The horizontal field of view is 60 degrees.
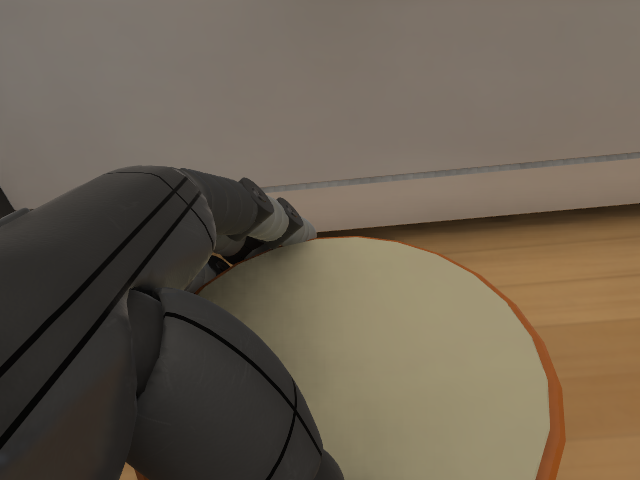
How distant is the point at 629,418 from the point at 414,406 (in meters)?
0.245

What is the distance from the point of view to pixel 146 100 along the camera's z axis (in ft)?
1.147

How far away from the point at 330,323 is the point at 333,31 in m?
0.223

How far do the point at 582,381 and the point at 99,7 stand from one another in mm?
355

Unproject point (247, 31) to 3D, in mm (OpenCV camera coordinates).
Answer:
(-42, -121, 322)

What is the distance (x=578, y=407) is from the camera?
0.321 meters

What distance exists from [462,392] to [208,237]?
7.3 cm

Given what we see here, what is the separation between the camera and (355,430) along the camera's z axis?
129 millimetres

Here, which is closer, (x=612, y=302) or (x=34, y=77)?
(x=34, y=77)

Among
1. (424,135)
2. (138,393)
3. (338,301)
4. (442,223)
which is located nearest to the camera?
(138,393)

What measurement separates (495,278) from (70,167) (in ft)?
1.014

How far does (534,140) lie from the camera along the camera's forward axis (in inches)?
14.91

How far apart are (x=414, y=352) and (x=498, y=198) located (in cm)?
29.6

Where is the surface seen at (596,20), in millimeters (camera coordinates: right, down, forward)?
(162, -128, 324)

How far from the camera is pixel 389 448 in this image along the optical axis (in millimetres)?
125

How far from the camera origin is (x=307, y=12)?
12.42 inches

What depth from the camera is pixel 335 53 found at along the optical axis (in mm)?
332

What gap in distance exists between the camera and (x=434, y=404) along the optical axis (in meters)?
0.132

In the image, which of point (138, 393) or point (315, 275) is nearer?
point (138, 393)

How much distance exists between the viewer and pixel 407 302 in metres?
0.157

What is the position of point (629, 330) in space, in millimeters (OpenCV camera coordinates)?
(199, 58, 356)

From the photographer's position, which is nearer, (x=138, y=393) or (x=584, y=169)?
(x=138, y=393)

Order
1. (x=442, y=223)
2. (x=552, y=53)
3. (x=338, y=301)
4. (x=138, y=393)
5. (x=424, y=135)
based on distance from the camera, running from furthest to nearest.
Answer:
(x=442, y=223)
(x=424, y=135)
(x=552, y=53)
(x=338, y=301)
(x=138, y=393)
